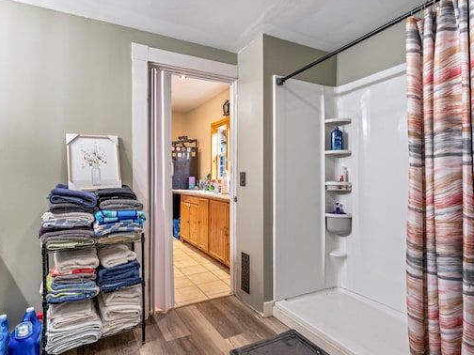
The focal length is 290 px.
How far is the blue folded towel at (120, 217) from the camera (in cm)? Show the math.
Edges: (94, 218), (145, 214)
Physical size ≈ 32.4 cm
Size in the image = √((145 − 94)² + (218 − 214)²) = 51 px
Depth = focal length × physical size ÷ size in the image = 290 × 32.4 ÷ 51 = 184.2 cm
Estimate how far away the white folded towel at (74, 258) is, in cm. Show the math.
Edges: (54, 262), (98, 257)
Physical size ≈ 27.6 cm
Size in the image = √((98 − 54)² + (262 − 257)²) = 44 px
Depth = focal length × physical size ÷ size in the image = 290 × 27.6 ÷ 44 = 181.9 cm
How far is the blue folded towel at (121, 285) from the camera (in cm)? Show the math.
Edges: (99, 289), (141, 278)
Physical size ≈ 28.3 cm
Size in the image = √((141 − 99)² + (289 − 278)²) = 43 px
Depth = focal length × physical size ÷ size in the image = 290 × 28.3 ÷ 43 = 190.9 cm
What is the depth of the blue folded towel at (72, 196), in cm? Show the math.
Edges: (49, 193), (97, 197)
Physical size ≈ 29.3 cm
Size in the image = √((97 − 49)² + (197 − 193)²) = 48 px
Depth = focal length × physical size ÷ size in the image = 290 × 29.3 ÷ 48 = 177.0 cm
